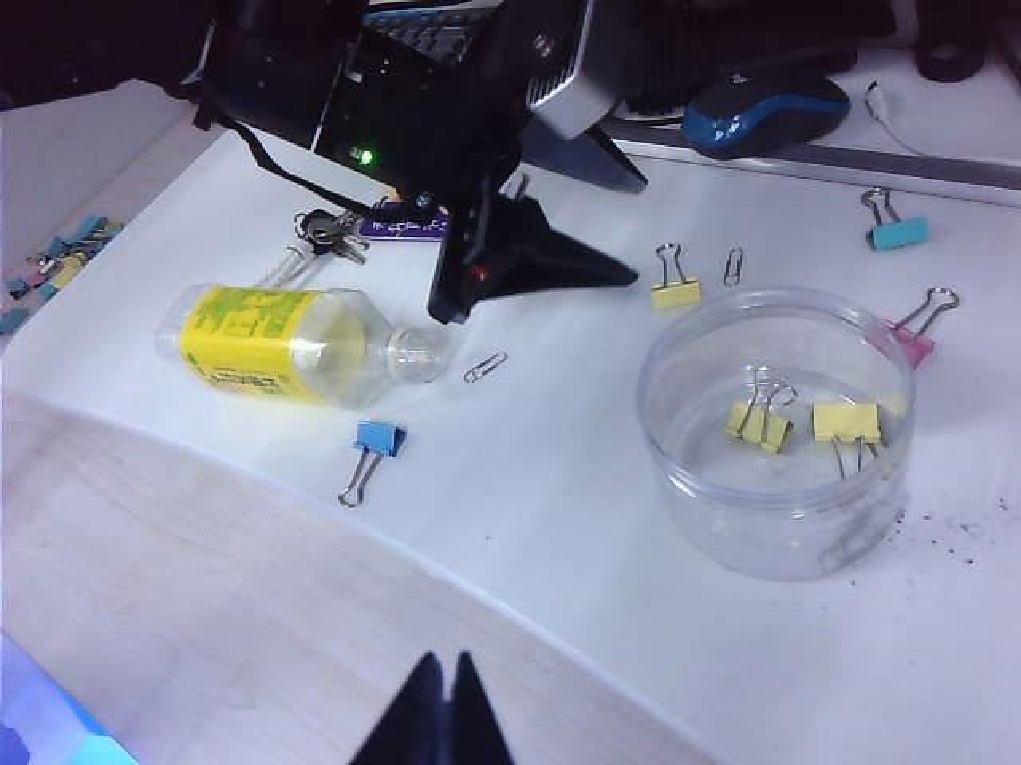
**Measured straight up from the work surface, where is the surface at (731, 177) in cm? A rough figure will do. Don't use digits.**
Zero centimetres.

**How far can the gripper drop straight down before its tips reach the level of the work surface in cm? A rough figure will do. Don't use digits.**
Twenty-one centimetres.

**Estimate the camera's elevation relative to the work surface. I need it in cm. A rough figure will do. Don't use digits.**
Thirty centimetres.

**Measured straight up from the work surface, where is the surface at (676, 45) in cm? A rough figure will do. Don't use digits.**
Three centimetres.

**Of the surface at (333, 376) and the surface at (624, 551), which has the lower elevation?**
The surface at (624, 551).

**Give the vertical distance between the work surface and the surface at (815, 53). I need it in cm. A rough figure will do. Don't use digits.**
Two centimetres.

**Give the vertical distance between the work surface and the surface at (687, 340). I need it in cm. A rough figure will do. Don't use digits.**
Five centimetres.

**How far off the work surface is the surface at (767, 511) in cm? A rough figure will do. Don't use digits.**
Six centimetres.

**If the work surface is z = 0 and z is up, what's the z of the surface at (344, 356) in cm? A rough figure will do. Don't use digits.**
Four centimetres.

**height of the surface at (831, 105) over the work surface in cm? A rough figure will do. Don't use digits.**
Two centimetres.

